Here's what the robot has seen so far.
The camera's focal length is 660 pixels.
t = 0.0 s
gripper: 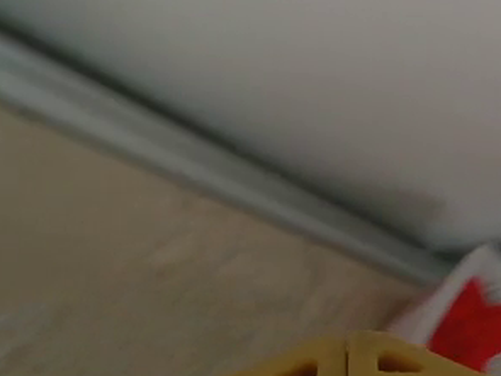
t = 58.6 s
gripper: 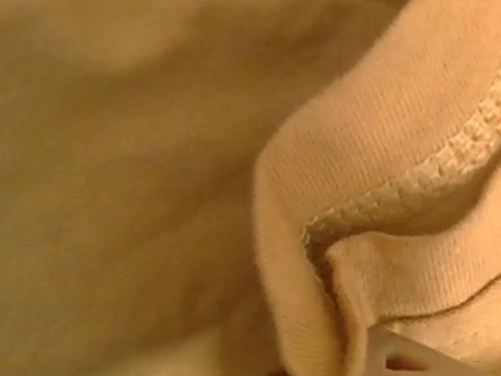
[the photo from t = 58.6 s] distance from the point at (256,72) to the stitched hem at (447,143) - 3.5 cm
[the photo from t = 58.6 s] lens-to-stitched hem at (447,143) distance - 8.5 cm
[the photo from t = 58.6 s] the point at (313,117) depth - 8.1 cm
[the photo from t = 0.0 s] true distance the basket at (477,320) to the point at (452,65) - 33.6 cm
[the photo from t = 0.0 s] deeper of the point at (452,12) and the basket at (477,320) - the basket at (477,320)
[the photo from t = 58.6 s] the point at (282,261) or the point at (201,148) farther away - the point at (201,148)
